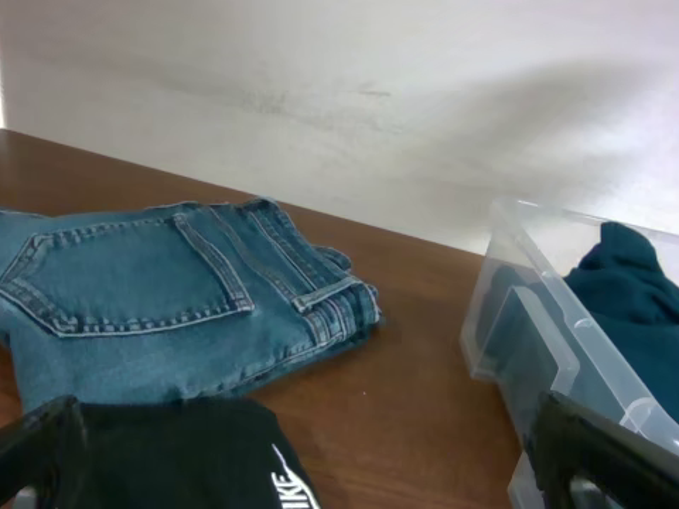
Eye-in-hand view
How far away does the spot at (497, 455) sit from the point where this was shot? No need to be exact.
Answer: 13 inches
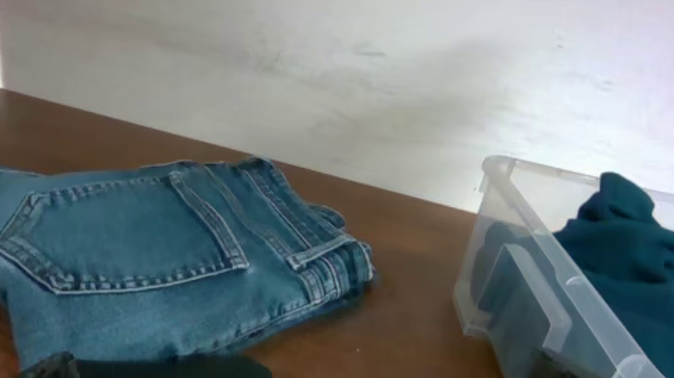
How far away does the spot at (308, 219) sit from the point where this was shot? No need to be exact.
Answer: 16 inches
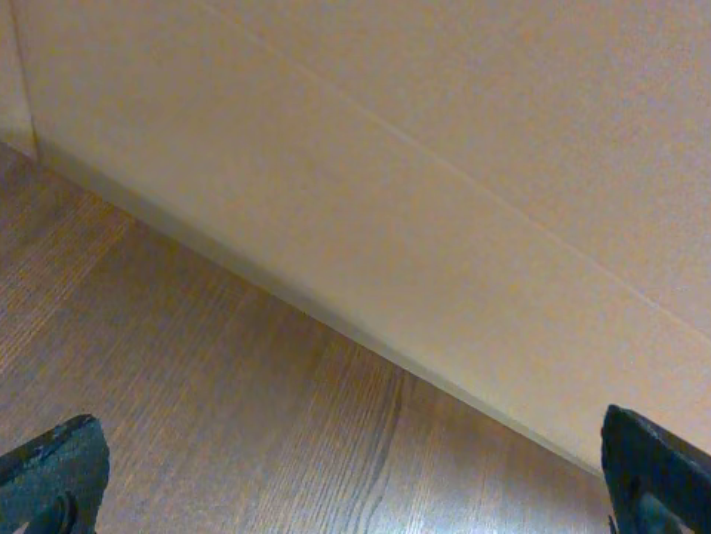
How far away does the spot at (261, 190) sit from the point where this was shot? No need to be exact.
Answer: 15 inches
